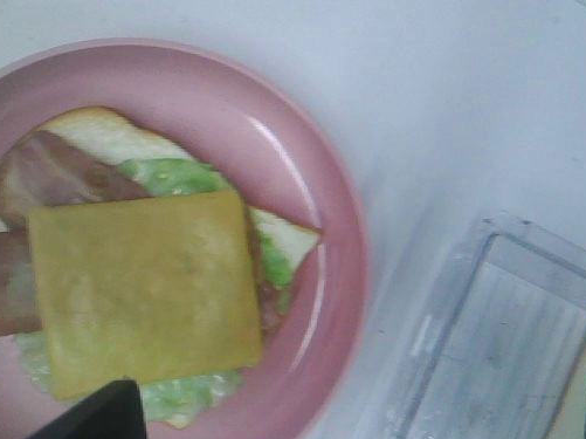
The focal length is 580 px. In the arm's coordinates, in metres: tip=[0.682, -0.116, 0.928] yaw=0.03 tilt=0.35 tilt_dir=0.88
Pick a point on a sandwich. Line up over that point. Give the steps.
Sandwich: pixel (131, 266)
Where the gripper would land: (272, 292)
Gap right in the picture ≈ -0.060 m
Gap up in the picture ≈ 0.015 m
Picture right, in the arm's axes = (cos(yaw), sin(yaw)) = (cos(0.03), sin(0.03)) = (1.000, 0.030)
Picture up, in the arm's axes = (-sin(yaw), cos(yaw)) = (-0.030, 1.000)
Move = gap right · picture right + gap up · picture up = -0.060 · (1.000, 0.030) + 0.015 · (-0.030, 1.000) = (-0.060, 0.013) m
Target = tip + move = (0.682, -0.116) + (-0.060, 0.013) = (0.622, -0.103) m
Distance to move = √((-0.060)² + 0.013²) = 0.061 m
Already lined up (within 0.02 m)? 0.061 ≥ 0.02, so no
